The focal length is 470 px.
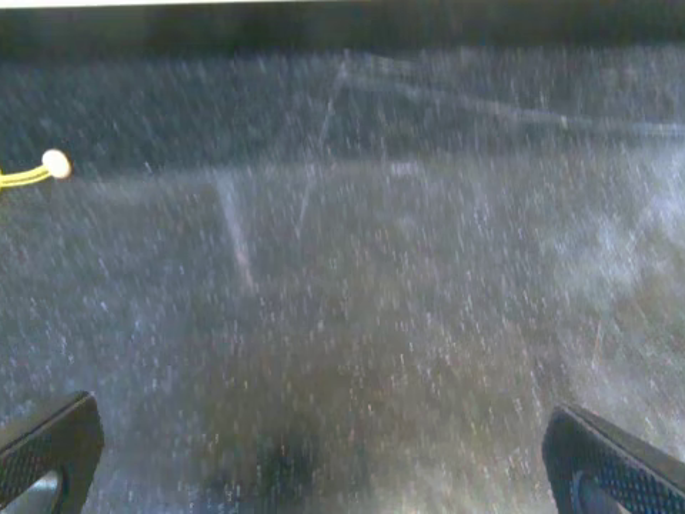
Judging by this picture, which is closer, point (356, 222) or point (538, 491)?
point (538, 491)

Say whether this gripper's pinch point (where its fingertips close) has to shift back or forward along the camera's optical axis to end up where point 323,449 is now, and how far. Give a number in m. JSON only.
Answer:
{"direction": "forward", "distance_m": 0.119}

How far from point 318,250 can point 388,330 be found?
0.06 metres

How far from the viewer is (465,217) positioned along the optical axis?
0.913 ft

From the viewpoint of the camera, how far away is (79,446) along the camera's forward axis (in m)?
0.09

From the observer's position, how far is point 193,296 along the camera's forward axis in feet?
0.79

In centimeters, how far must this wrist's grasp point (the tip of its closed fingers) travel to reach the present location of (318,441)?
13.3

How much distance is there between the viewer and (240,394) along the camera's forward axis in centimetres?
22.4

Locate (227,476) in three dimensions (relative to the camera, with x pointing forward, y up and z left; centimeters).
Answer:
(20.9, -10.0, 5.2)

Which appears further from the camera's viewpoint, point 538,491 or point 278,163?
point 278,163

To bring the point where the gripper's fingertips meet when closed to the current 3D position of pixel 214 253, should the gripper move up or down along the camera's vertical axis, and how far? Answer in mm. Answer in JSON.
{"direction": "up", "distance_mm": 33}

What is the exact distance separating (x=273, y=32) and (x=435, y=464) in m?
0.28

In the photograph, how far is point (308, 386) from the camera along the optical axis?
229 millimetres

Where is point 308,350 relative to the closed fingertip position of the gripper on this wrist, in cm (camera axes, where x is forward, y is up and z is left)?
(13.8, -1.6, 1.3)

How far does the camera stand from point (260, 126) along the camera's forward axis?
0.955 feet

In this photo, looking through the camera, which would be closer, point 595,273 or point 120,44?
point 595,273

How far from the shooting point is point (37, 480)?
0.07 m

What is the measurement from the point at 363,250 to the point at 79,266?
0.503 ft

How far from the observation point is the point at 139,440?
0.692 ft

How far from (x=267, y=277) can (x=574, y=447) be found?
0.18 metres

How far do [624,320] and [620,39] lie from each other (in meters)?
0.22

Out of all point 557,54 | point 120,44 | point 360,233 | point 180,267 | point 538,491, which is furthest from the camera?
point 557,54

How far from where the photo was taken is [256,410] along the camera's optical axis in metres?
0.22

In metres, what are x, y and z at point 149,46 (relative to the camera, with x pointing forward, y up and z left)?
(0.303, 0.139, 0.128)

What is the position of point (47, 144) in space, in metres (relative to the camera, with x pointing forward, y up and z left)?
(0.271, 0.067, 0.176)

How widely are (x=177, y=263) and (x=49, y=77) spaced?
0.523 feet

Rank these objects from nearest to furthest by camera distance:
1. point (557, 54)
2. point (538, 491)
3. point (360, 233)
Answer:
1. point (538, 491)
2. point (360, 233)
3. point (557, 54)
